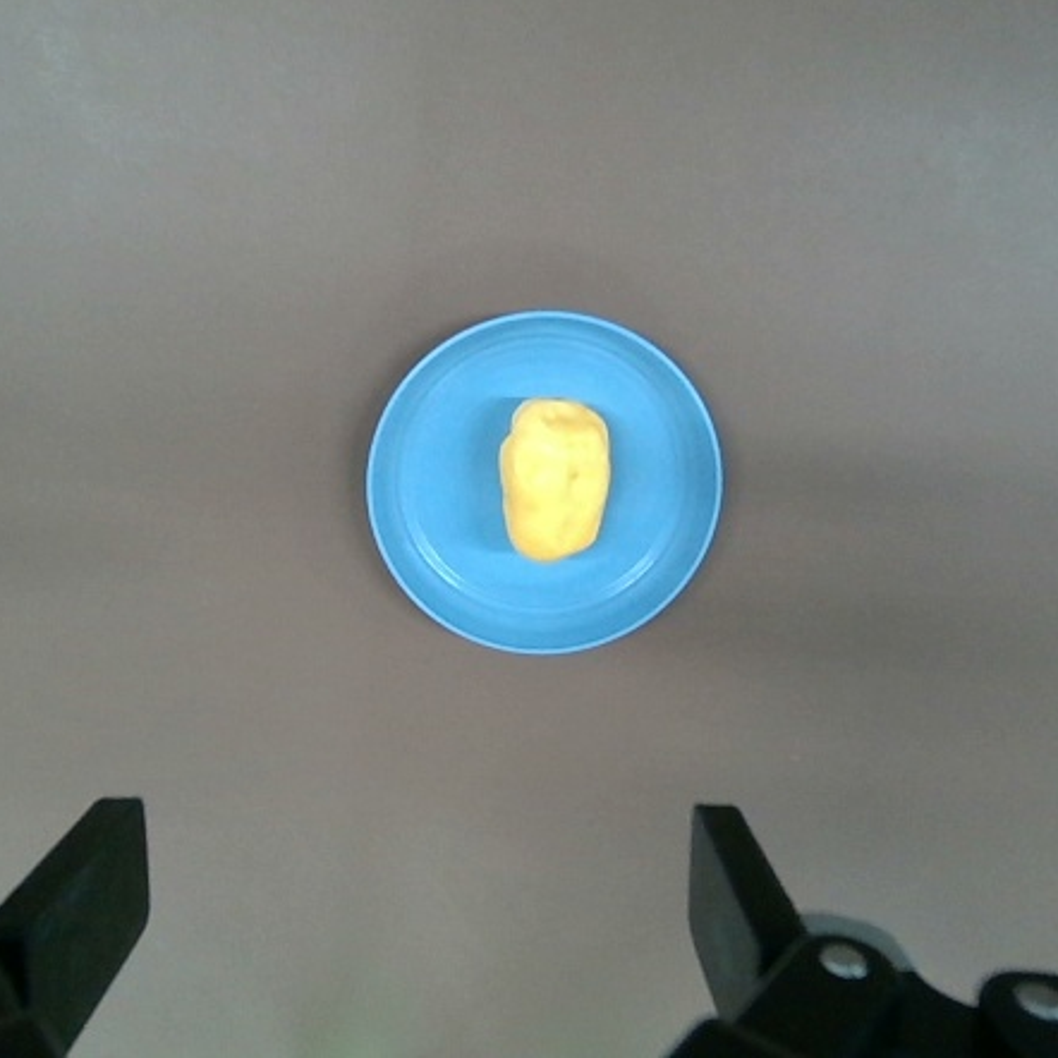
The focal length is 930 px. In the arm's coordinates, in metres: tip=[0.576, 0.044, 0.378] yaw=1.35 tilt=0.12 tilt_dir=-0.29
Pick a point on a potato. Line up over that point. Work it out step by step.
Potato: pixel (556, 479)
Where the gripper would land: (468, 438)
Error right in the image ≈ 0.046 m
Error up in the image ≈ -0.013 m
Image right, in the arm's axes = (cos(yaw), sin(yaw)) = (cos(1.35), sin(1.35)) = (0.219, 0.976)
Image up, in the arm's axes = (-sin(yaw), cos(yaw)) = (-0.976, 0.219)
Move = error right × image right + error up × image up = 0.046 × (0.219, 0.976) + (-0.013) × (-0.976, 0.219) = (0.023, 0.042) m
Target = tip + move = (0.576, 0.044) + (0.023, 0.042) = (0.599, 0.086) m
Distance to move = √(0.023² + 0.042²) = 0.048 m
Already lined up (within 0.02 m)? 0.048 ≥ 0.02, so no
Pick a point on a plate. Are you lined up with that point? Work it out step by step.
Plate: pixel (434, 487)
Where the gripper would land: (468, 438)
Error right in the image ≈ -0.019 m
Error up in the image ≈ -0.028 m
Image right, in the arm's axes = (cos(yaw), sin(yaw)) = (cos(1.35), sin(1.35)) = (0.219, 0.976)
Image up, in the arm's axes = (-sin(yaw), cos(yaw)) = (-0.976, 0.219)
Move = error right × image right + error up × image up = -0.019 × (0.219, 0.976) + (-0.028) × (-0.976, 0.219) = (0.023, -0.025) m
Target = tip + move = (0.576, 0.044) + (0.023, -0.025) = (0.599, 0.019) m
Distance to move = √(0.023² + (-0.025)²) = 0.034 m
Lined up (within 0.02 m)? 0.034 ≥ 0.02, so no
